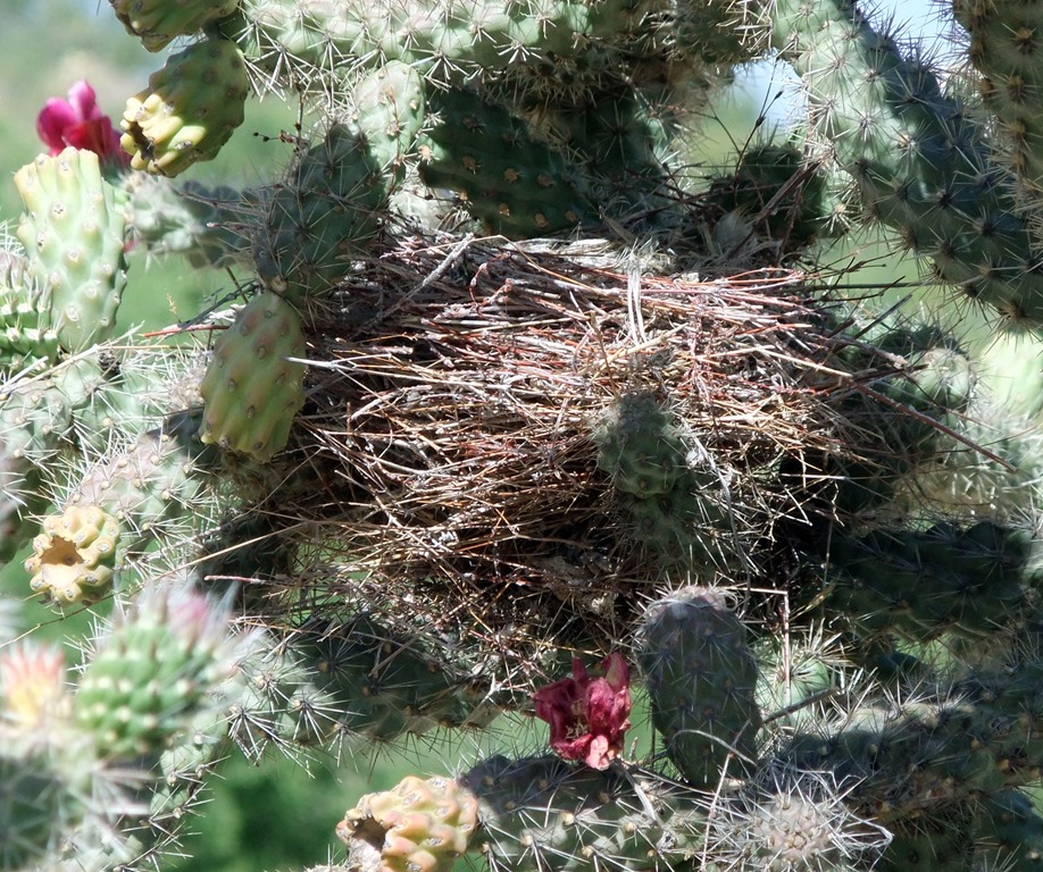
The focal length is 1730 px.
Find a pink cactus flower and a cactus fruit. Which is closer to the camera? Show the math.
Pink cactus flower: pixel (587, 712), depth ≈ 34.8 cm
Cactus fruit: pixel (74, 245), depth ≈ 42.1 cm
Depths: 34.8 < 42.1
Answer: pink cactus flower
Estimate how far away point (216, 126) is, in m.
0.38
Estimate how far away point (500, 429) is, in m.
0.39
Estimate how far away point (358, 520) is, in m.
0.40
